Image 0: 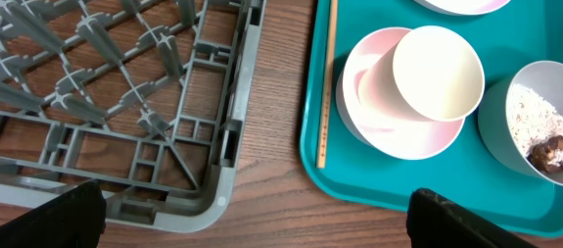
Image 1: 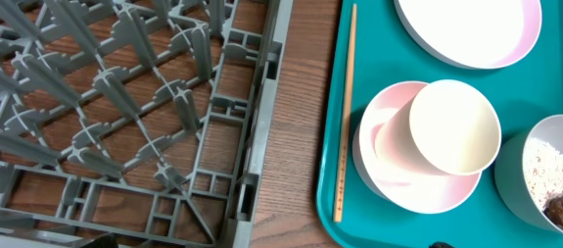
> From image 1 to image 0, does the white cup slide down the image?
No.
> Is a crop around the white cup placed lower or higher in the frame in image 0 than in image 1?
Higher.
